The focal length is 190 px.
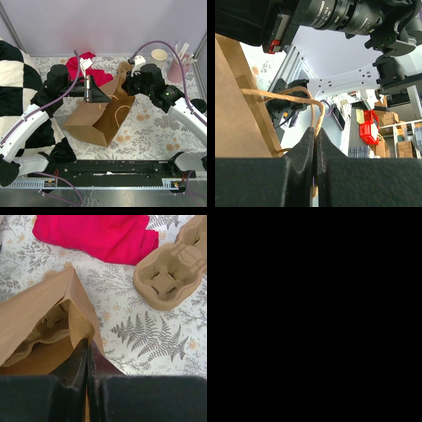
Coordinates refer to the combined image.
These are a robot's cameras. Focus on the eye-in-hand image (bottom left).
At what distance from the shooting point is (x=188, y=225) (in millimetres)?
368

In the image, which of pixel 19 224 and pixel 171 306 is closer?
pixel 171 306

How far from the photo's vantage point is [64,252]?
18.68 inches

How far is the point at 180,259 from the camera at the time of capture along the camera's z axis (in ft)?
1.166

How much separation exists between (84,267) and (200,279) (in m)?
0.252

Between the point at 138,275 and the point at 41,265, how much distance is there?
261 millimetres

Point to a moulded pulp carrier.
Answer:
[50, 328]

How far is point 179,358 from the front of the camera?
384mm

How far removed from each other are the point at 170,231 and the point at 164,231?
0.041ft

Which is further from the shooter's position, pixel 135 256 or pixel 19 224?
pixel 19 224

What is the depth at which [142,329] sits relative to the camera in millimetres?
407

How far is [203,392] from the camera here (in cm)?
3.3

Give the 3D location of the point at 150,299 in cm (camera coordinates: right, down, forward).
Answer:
(8.5, -3.4, 34.9)

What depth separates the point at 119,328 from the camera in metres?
0.414

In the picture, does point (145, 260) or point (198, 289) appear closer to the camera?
point (145, 260)

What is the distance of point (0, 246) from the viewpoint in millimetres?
510

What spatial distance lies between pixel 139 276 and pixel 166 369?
0.635 ft

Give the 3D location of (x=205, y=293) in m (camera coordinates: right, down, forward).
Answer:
(0.211, -0.052, 0.404)
